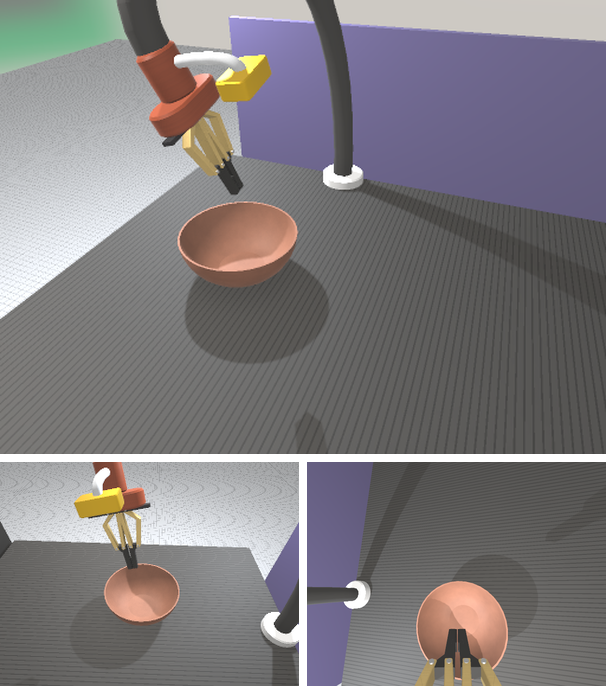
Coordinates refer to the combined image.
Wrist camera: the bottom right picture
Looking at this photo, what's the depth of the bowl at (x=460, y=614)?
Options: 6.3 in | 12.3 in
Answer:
12.3 in
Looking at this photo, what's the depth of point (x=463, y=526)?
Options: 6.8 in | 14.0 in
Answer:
14.0 in
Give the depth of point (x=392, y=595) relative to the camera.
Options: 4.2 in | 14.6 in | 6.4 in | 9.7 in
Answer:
14.6 in
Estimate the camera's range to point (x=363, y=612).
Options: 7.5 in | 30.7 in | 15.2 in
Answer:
15.2 in
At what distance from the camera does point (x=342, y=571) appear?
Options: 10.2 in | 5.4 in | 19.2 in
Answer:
19.2 in
